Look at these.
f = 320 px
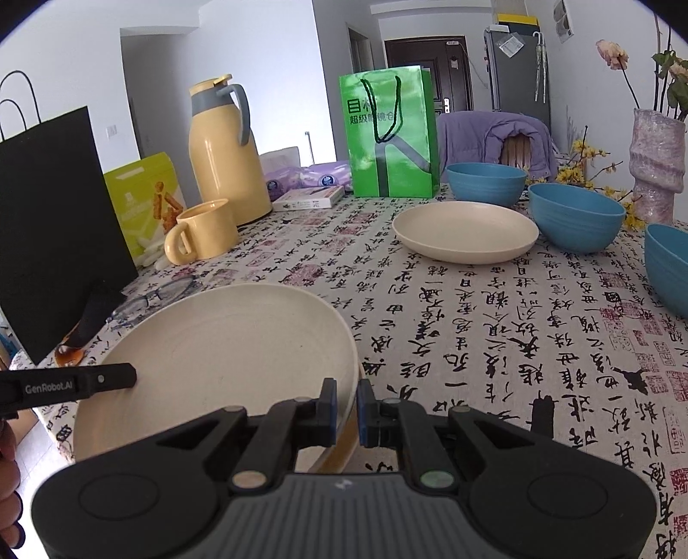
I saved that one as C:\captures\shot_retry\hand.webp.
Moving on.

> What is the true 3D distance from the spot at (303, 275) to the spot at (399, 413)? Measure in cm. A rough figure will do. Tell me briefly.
About 30cm, straight-line.
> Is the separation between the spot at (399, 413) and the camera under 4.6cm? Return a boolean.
False
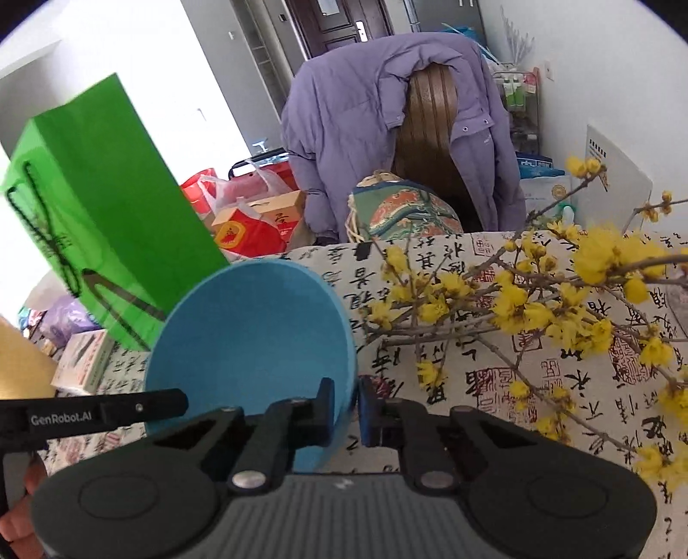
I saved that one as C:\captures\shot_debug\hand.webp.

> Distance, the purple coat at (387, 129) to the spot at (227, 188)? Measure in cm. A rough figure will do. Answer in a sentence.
They're about 77cm apart.
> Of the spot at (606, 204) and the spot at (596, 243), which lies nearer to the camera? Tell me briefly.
the spot at (596, 243)
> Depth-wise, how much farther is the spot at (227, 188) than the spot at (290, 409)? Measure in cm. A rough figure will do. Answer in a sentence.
It's 108cm deeper.
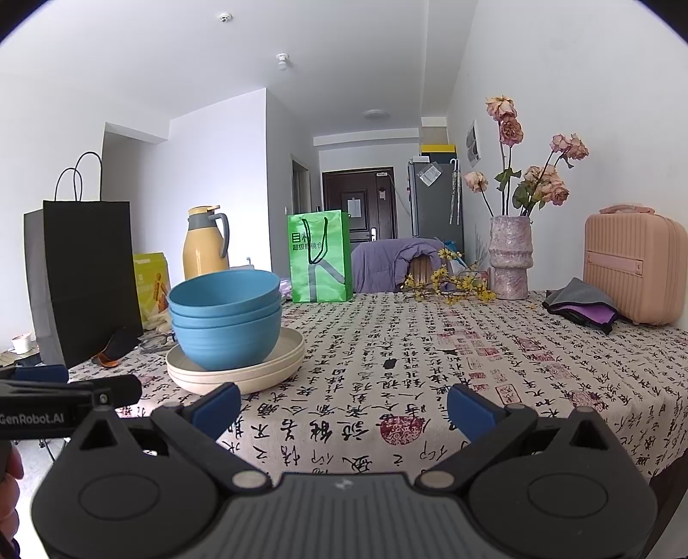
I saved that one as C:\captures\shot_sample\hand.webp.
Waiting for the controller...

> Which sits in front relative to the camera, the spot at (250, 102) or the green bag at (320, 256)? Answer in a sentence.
It's the green bag at (320, 256).
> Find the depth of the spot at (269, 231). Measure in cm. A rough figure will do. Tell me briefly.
317cm.
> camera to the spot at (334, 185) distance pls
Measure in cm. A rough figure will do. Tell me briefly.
Roughly 511cm.
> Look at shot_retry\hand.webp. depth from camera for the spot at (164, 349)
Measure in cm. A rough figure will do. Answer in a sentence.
The camera is 21cm from the spot at (164, 349).
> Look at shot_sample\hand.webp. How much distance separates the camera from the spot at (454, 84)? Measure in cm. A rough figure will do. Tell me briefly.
Approximately 264cm.
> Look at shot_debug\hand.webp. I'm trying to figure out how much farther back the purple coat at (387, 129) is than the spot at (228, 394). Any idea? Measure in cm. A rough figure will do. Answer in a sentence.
It's 48cm deeper.
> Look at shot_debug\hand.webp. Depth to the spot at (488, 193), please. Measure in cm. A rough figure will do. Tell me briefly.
Somewhere near 70cm.
